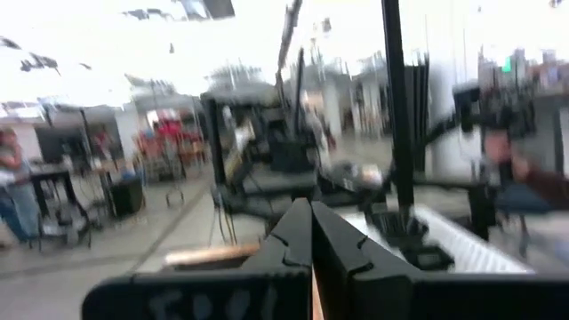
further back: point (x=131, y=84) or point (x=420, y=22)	point (x=131, y=84)
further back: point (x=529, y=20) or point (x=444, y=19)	point (x=444, y=19)
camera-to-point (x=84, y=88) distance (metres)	3.53
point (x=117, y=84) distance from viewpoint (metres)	3.58
